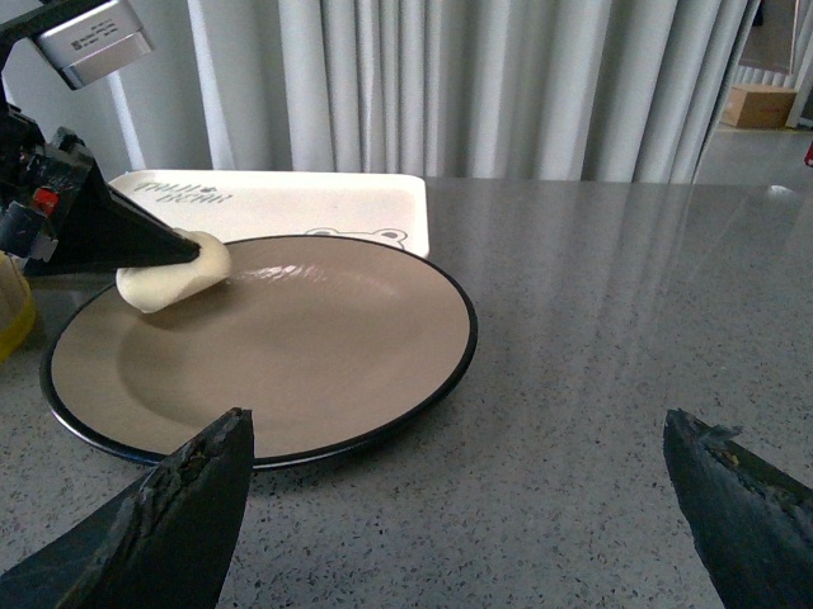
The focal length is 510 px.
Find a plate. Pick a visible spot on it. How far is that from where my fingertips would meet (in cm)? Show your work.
Where the fingertips would meet: at (446, 424), depth: about 10.0 cm
Plate: at (334, 336), depth: about 32.8 cm
Forward = object depth - fingertip depth = 32.8 - 10.0 = 22.8 cm
Right of the fingertips: about -5.5 cm
Down from the fingertips: about -0.5 cm
Total distance = sqrt(forward^2 + right^2 + down^2) = sqrt(22.8^2 + (-5.5)^2 + (-0.5)^2) = 23.5 cm
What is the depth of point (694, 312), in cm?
39.1
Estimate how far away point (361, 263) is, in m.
0.36
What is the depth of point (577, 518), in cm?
22.7
